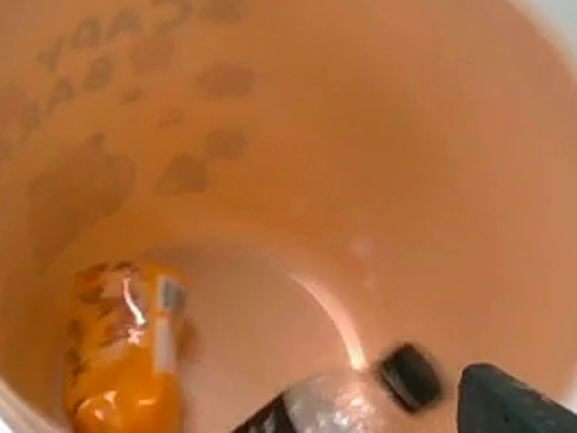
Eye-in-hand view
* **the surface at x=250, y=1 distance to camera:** 35.4 cm
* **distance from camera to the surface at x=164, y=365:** 44.3 cm
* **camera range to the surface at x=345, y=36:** 36.0 cm
